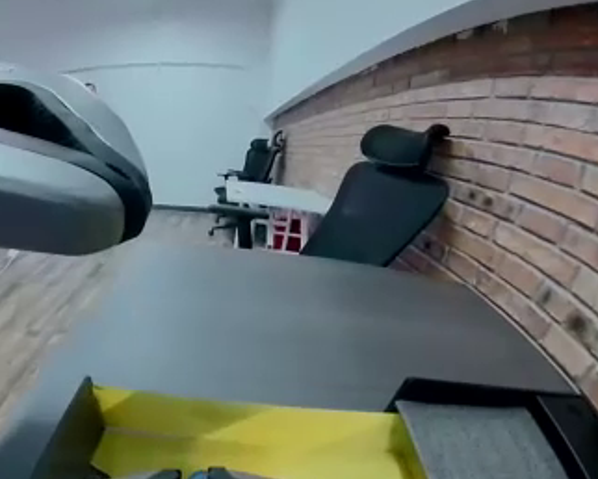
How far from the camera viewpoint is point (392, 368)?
0.32 meters

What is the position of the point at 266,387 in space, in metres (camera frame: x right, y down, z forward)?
(-0.024, 0.140, 0.249)

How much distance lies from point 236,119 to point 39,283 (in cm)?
231.1

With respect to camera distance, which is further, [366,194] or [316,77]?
[316,77]

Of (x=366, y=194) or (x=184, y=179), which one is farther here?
(x=184, y=179)

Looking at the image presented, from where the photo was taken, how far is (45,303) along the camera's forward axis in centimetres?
121.1

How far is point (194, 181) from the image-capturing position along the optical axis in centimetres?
281.3

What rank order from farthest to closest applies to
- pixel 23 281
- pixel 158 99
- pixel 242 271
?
pixel 158 99 > pixel 23 281 > pixel 242 271

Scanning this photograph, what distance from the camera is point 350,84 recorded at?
1.42 metres

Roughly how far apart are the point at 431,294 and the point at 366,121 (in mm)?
910

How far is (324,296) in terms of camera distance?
45.6 cm

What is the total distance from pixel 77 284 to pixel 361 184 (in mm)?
1767

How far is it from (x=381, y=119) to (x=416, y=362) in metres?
1.02

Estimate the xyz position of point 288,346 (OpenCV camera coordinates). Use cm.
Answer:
(-0.7, 12.2, 31.8)

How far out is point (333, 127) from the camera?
1576mm

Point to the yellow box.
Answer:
(242, 446)

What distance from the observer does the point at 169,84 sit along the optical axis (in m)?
2.53

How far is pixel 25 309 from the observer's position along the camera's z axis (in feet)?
3.65
